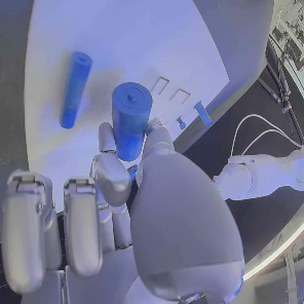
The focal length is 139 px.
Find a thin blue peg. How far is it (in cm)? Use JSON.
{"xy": [76, 88], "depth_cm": 8.2}
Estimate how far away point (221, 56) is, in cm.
17.6
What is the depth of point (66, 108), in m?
0.09
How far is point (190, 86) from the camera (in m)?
0.20
